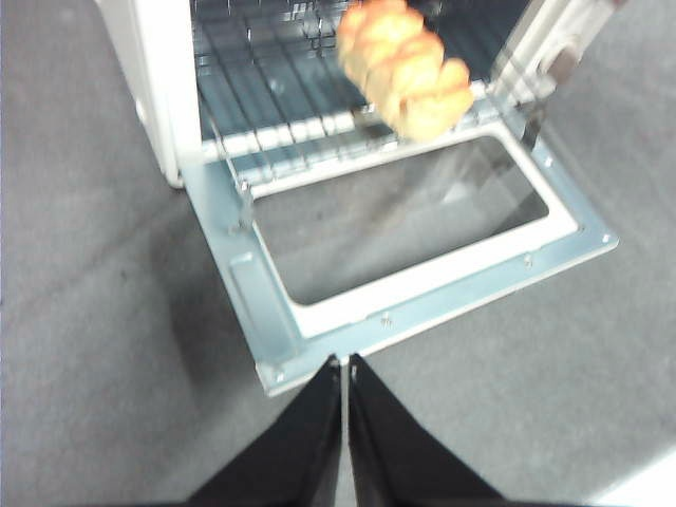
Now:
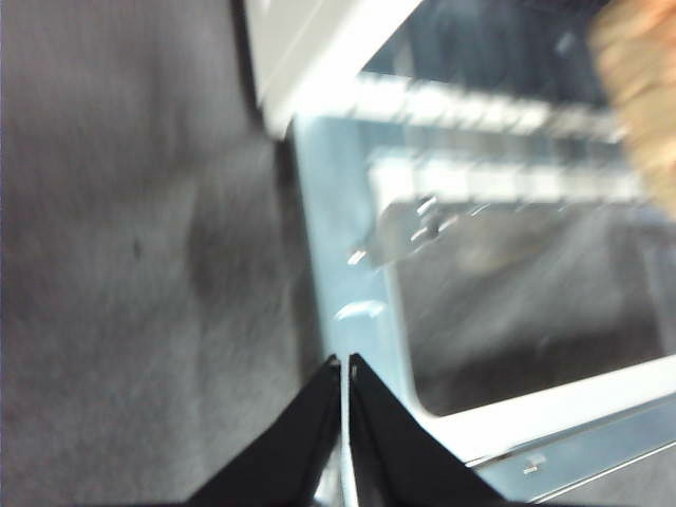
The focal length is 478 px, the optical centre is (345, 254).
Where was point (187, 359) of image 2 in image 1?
[165, 325]
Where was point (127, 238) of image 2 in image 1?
[116, 271]
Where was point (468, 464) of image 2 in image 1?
[334, 328]
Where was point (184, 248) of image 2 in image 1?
[150, 268]
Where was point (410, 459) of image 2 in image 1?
on the gripper
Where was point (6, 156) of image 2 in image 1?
[45, 248]
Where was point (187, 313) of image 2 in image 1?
[159, 301]
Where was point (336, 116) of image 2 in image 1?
[208, 167]
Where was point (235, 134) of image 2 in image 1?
[166, 199]
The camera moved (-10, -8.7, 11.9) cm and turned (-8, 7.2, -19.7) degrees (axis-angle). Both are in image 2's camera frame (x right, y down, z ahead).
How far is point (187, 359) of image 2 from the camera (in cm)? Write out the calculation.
In image 1: (165, 325)
Lens distortion: small
Corrected for the turn = (165, 325) rotated by (8, -7.2, 19.7) degrees = (91, 182)
Parallax in y = 182 - 359 = -177 px
Pixels from centre = 182 - 254 = -72 px
Depth = (focal length * move down - pixels from centre * move ahead) / parallax = (478 * (-8.7) - (-72) * 11.9) / (-177) = (-4158.6 - (-856.8)) / (-177) = -3301.8 / (-177) = 18.7 cm
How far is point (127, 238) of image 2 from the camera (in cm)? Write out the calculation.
In image 1: (116, 271)
Lens distortion: small
Corrected for the turn = (116, 271) rotated by (8, -7.2, 19.7) degrees = (54, 108)
Parallax in y = 108 - 238 = -130 px
Pixels from centre = 108 - 254 = -146 px
Depth = (focal length * move down - pixels from centre * move ahead) / parallax = (478 * (-8.7) - (-146) * 11.9) / (-130) = (-4158.6 - (-1737.4)) / (-130) = -2421.2 / (-130) = 18.6 cm
